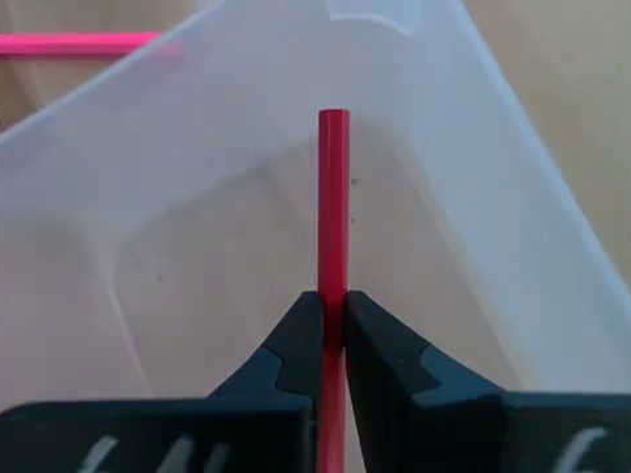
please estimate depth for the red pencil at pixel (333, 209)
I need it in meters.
Around 0.098 m
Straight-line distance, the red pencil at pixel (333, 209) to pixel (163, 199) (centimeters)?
Around 7.5 cm
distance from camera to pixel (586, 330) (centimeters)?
Around 12.2 cm
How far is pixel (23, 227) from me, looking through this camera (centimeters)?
Around 15.5 cm
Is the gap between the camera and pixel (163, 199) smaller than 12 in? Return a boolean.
True
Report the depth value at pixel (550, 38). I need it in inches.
Around 5.1 in
